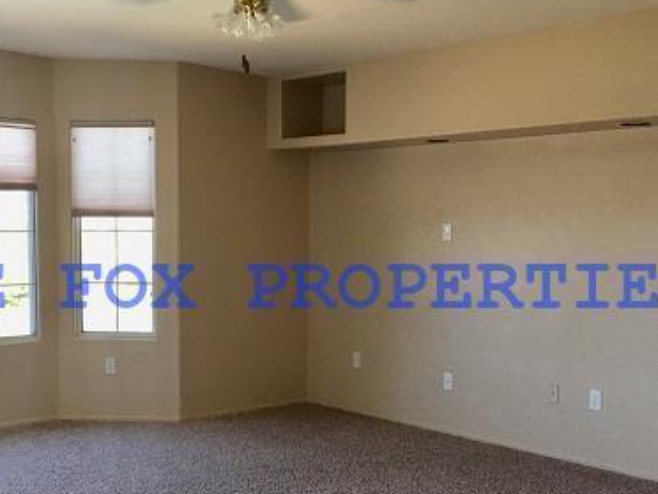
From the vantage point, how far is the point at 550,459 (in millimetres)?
5249

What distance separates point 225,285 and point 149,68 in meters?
1.62

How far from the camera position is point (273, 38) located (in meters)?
5.10

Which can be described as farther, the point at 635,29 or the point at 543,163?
the point at 543,163

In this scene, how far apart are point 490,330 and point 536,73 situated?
1.69m

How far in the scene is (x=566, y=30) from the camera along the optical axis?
4.84 meters

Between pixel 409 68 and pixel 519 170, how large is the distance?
95 centimetres

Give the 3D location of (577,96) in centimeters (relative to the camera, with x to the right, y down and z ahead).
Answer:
(134, -81, 482)

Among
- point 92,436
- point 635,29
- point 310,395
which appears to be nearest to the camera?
point 635,29

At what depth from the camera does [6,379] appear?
18.4 feet

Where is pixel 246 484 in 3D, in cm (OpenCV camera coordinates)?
(-44, 127, 452)

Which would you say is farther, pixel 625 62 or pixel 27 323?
pixel 27 323

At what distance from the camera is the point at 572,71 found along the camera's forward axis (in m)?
4.82

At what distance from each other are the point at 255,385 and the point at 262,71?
2314mm

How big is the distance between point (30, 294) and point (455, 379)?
2969 mm

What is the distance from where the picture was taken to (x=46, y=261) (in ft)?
18.9

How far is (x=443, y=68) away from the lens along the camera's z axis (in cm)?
539

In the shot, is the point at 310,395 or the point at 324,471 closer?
the point at 324,471

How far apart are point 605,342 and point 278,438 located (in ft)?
6.90

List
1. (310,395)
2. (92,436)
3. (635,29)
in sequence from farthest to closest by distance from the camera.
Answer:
(310,395), (92,436), (635,29)

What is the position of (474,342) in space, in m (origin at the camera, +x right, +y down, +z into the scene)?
(0.97, 0.64, 5.77)

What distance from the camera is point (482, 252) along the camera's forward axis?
573 centimetres

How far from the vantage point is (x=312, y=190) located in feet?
22.1
